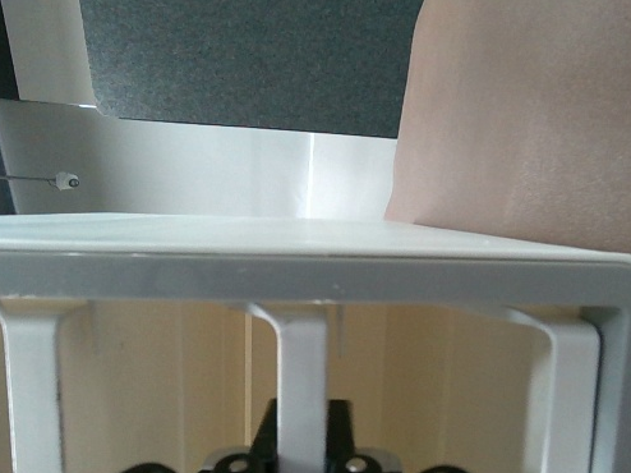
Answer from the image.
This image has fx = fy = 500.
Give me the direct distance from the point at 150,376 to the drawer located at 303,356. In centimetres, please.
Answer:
Straight line: 9.7cm.
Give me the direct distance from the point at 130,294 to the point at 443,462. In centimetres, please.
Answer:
Straight line: 21.3cm.
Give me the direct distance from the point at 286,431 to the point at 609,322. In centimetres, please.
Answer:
Straight line: 8.5cm.
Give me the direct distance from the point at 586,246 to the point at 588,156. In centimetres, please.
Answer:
Straight line: 3.2cm.
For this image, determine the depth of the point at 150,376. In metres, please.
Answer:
It's 0.190m away.
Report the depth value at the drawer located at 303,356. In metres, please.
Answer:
That's 0.119m.
